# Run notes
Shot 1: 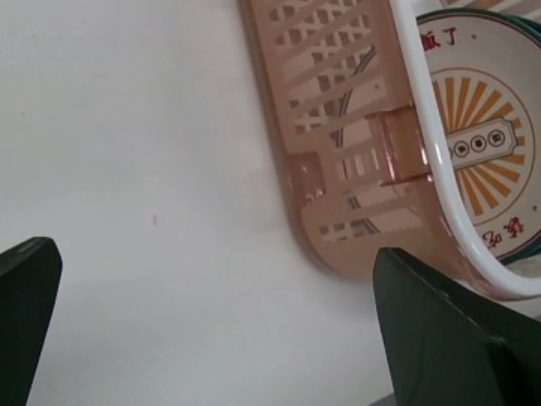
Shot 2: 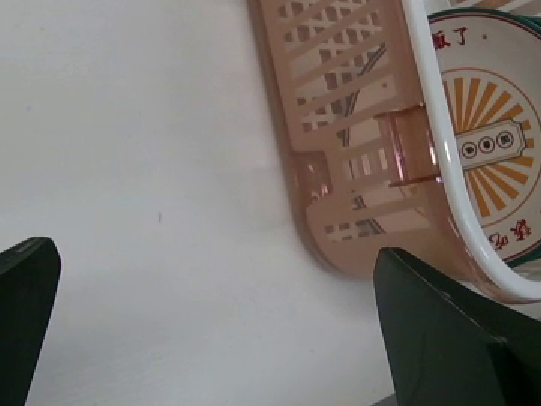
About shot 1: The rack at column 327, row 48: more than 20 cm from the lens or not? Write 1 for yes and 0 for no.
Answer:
1
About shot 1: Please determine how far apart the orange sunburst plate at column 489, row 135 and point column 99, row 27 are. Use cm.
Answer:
29.2
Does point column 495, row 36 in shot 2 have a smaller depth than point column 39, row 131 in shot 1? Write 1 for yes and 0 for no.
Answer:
0
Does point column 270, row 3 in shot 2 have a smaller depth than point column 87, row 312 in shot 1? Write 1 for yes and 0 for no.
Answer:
0
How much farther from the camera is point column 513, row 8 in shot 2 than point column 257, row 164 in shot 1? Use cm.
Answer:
13.8
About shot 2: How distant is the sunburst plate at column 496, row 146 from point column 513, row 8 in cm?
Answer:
24.6
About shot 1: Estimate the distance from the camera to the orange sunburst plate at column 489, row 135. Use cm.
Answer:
44.2
